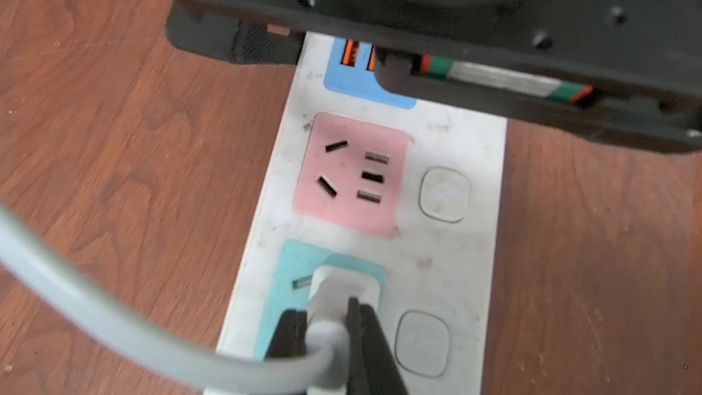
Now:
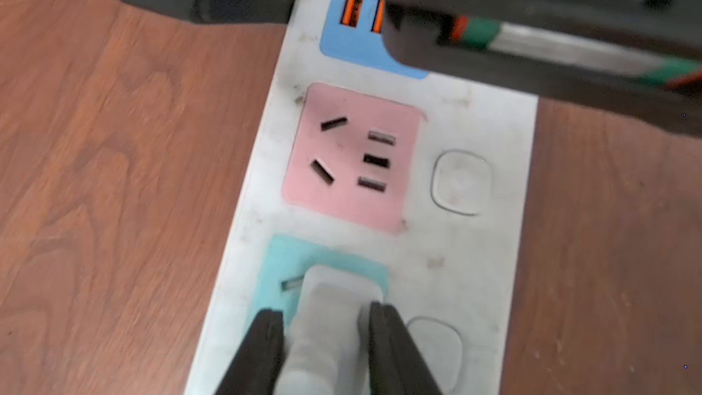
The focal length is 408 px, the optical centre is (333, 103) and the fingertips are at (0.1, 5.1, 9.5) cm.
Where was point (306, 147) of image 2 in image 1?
[313, 166]
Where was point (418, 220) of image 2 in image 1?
[409, 226]
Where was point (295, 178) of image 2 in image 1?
[304, 191]
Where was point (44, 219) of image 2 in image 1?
[72, 246]
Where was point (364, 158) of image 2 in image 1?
[362, 174]
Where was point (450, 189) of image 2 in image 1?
[434, 200]
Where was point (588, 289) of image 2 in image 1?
[565, 305]
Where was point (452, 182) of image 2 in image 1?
[436, 194]
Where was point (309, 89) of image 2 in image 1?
[316, 117]
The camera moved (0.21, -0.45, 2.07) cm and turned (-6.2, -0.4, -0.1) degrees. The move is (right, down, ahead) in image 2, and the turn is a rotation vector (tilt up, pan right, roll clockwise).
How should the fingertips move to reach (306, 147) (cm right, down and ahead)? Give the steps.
Match in image 1: (313, 166)
Lens distortion: small, but non-square pixels can throw off triangulation
Estimated depth ≈ 12.0 cm
Right of the camera = (x − centre x) × depth / focal length = (306 − 333) × 12.0 / 408 = -0.8 cm
Down from the camera = (y − centre y) × depth / focal length = (147 − 103) × 12.0 / 408 = 1.3 cm
Offset = (right, down, depth) − fingertips = (-0.8, 1.3, 12.0) − (0.1, 5.1, 9.5) = (-0.9, -3.8, 2.5) cm
Between the fingers? no
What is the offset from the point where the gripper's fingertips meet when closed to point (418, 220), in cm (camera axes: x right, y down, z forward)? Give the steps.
Match in image 1: (409, 226)
Lens distortion: small, but non-square pixels can throw off triangulation
Estimated depth ≈ 11.3 cm
Right of the camera ≈ 2.4 cm
Down from the camera ≈ 3.0 cm
Offset = (right, down, depth) − fingertips = (2.4, 3.0, 11.3) − (0.1, 5.1, 9.5) = (2.3, -2.1, 1.8) cm
Between the fingers? no
